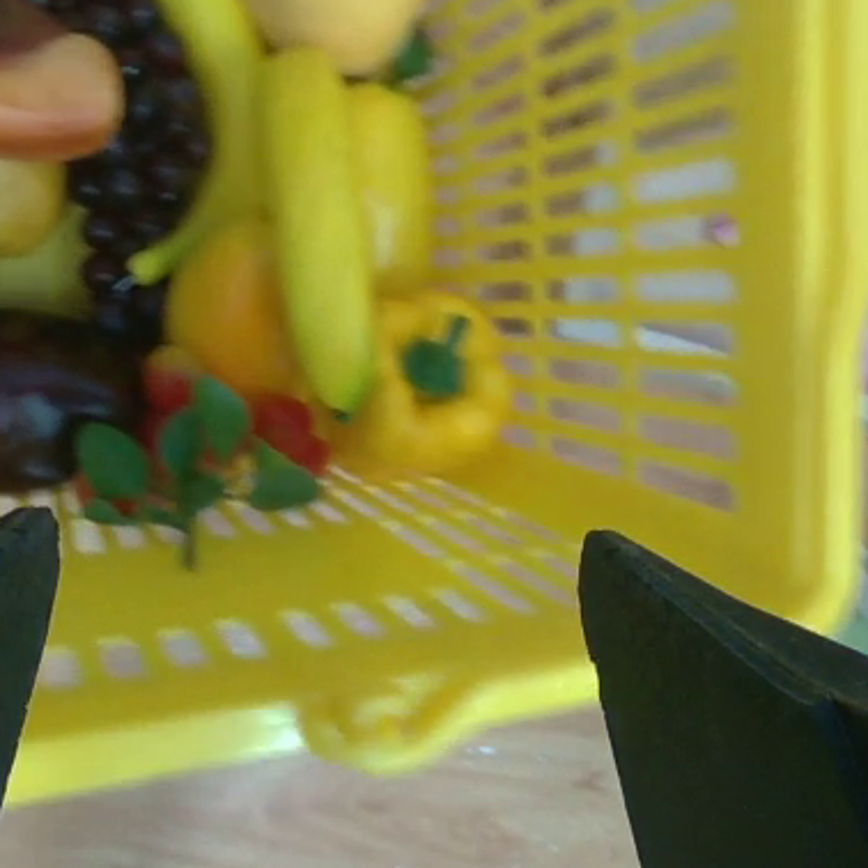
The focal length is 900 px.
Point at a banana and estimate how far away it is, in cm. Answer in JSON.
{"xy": [311, 210], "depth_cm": 32.4}
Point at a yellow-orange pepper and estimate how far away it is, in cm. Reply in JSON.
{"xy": [430, 384], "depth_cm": 35.0}
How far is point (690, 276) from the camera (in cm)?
27.9
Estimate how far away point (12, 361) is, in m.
0.335
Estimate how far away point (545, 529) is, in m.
0.324
